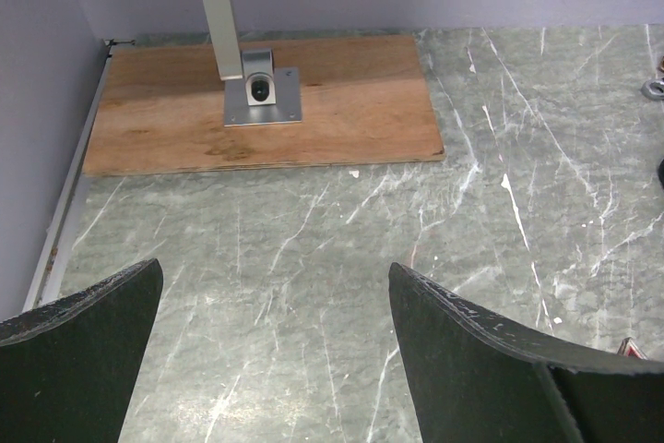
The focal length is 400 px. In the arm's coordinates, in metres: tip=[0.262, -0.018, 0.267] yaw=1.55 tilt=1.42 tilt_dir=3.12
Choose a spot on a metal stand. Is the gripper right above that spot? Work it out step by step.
Metal stand: at (262, 87)
Spot straight below the gripper: (288, 383)
Error right in the picture ≈ -0.033 m
Error up in the picture ≈ 0.326 m
Picture right, in the arm's axes = (cos(yaw), sin(yaw)) = (cos(1.55), sin(1.55)) = (0.021, 1.000)
Picture up, in the arm's axes = (-sin(yaw), cos(yaw)) = (-1.000, 0.021)
Move = error right × picture right + error up × picture up = -0.033 × (0.021, 1.000) + 0.326 × (-1.000, 0.021) = (-0.327, -0.026) m
Goal = tip + move = (0.262, -0.018) + (-0.327, -0.026) = (-0.065, -0.044) m
Distance to move = √((-0.327)² + (-0.026)²) = 0.328 m
Lined up (within 0.02 m)? 0.328 ≥ 0.02, so no
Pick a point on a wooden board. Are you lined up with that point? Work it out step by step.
Wooden board: at (161, 133)
Spot straight below the gripper: (288, 383)
Error right in the picture ≈ -0.162 m
Error up in the picture ≈ 0.295 m
Picture right, in the arm's axes = (cos(yaw), sin(yaw)) = (cos(1.55), sin(1.55)) = (0.021, 1.000)
Picture up, in the arm's axes = (-sin(yaw), cos(yaw)) = (-1.000, 0.021)
Move = error right × picture right + error up × picture up = -0.162 × (0.021, 1.000) + 0.295 × (-1.000, 0.021) = (-0.298, -0.156) m
Goal = tip + move = (0.262, -0.018) + (-0.298, -0.156) = (-0.036, -0.174) m
Distance to move = √((-0.298)² + (-0.156)²) = 0.336 m
Lined up (within 0.02 m)? 0.336 ≥ 0.02, so no
